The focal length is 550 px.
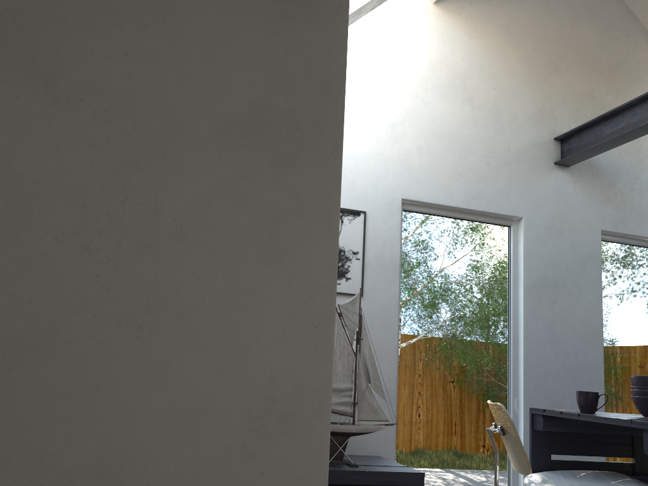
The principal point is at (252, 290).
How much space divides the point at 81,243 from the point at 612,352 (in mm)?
4201

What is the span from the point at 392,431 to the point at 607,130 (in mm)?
2560

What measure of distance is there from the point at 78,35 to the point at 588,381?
4.05 meters

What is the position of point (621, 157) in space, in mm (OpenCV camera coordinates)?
(2882, -1045, 4348)

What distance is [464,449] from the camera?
383cm

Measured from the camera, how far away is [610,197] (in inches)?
169

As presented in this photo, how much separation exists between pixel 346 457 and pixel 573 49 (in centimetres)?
367

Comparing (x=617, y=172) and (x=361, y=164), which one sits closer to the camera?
(x=361, y=164)

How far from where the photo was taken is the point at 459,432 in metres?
3.83

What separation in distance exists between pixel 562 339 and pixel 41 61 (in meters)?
3.87

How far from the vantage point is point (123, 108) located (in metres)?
1.60

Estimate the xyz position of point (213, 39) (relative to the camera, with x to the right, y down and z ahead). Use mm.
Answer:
(-121, -768, 1695)

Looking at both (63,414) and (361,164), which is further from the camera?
(361,164)

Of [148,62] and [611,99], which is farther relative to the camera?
[611,99]

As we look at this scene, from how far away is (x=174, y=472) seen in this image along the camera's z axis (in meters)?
1.52

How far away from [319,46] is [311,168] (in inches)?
16.1

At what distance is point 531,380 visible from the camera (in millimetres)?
3915

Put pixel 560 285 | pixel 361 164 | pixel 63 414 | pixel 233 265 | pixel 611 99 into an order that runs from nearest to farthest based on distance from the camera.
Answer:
pixel 63 414 → pixel 233 265 → pixel 361 164 → pixel 560 285 → pixel 611 99

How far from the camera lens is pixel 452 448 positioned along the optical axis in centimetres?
380

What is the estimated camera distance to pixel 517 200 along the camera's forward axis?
13.3 feet

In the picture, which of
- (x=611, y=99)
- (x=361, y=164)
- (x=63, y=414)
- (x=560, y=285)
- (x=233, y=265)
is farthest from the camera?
(x=611, y=99)

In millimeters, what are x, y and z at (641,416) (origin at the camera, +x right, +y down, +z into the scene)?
(2010, 660, 2890)

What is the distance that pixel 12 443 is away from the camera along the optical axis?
143 centimetres
